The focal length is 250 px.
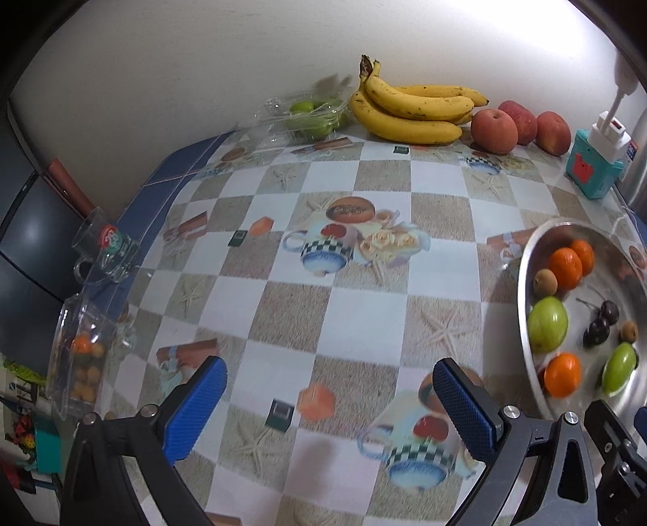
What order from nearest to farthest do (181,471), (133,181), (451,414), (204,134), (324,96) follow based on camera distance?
1. (451,414)
2. (181,471)
3. (324,96)
4. (204,134)
5. (133,181)

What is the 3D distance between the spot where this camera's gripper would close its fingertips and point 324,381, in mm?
63

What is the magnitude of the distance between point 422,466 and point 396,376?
2.89 inches

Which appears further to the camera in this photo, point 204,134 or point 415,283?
point 204,134

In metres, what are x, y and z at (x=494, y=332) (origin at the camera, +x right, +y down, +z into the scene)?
(0.134, 0.038, 0.165)

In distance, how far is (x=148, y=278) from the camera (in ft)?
0.950

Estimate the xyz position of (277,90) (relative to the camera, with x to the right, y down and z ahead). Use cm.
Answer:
(-9.9, -38.6, 37.4)

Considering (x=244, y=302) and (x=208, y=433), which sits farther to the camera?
(x=244, y=302)

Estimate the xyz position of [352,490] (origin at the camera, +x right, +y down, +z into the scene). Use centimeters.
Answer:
(1.7, 14.8, 13.4)

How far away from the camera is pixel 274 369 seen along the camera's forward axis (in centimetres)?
19.3

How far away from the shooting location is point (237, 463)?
0.158m

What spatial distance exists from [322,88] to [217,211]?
306mm

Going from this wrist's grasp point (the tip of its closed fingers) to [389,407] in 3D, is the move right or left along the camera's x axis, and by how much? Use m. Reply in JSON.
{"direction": "right", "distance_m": 0.045}

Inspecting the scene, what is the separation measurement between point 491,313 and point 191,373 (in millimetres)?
279

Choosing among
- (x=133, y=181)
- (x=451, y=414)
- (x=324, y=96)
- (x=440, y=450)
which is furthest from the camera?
(x=133, y=181)

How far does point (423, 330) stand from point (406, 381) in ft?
0.138

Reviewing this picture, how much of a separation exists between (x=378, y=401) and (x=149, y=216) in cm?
48.7

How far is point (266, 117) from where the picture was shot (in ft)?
1.265

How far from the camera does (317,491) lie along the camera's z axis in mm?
138

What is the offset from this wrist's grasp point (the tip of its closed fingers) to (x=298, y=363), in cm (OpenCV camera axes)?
(-2.3, 2.8, 6.1)

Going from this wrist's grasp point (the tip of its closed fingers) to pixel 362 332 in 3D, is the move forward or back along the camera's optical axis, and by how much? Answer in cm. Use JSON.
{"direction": "forward", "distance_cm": 6.2}

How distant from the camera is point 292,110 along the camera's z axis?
37.5 cm

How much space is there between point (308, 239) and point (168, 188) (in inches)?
15.11

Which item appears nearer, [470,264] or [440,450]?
[440,450]

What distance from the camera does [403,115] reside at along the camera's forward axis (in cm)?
27.1

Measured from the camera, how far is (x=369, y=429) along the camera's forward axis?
15.5 centimetres

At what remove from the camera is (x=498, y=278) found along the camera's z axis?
0.184 meters
